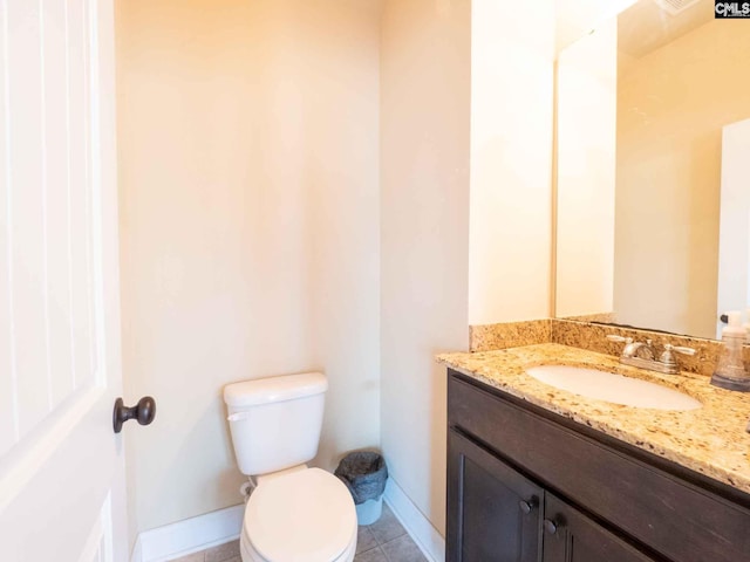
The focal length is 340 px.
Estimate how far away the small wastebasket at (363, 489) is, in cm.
163.1
